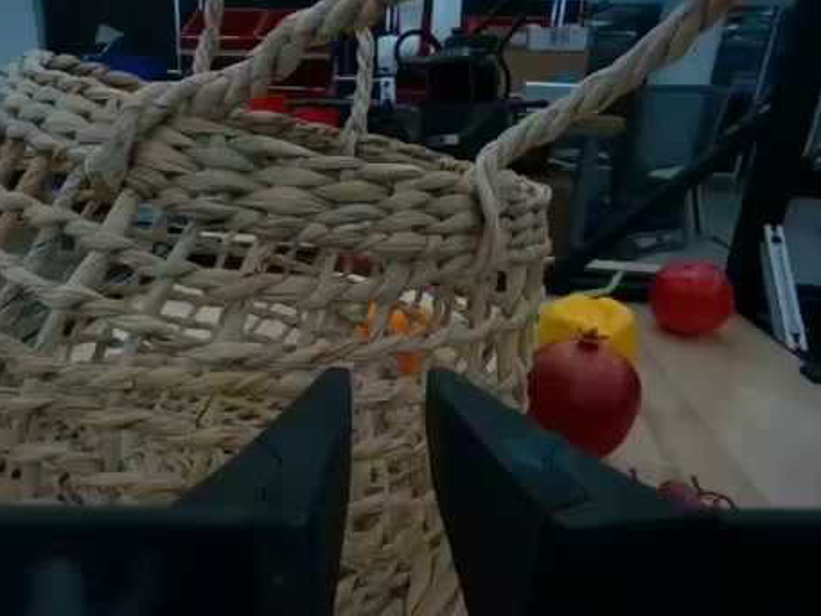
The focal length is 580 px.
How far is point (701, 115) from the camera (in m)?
3.028
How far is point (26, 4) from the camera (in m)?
4.175
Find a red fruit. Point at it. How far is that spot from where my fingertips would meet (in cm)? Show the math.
Where the fingertips would meet: at (397, 399), depth ≈ 11.0 cm
Red fruit: at (692, 293), depth ≈ 62.1 cm
Ahead = object depth - fingertip depth = 62.1 - 11.0 = 51.1 cm
Right of the fingertips ≈ 36.5 cm
Down from the fingertips ≈ -2.4 cm
Total distance = √(ahead² + right² + down²) = √(51.1² + 36.5² + (-2.4)²) = 62.8 cm
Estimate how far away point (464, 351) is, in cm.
22.6
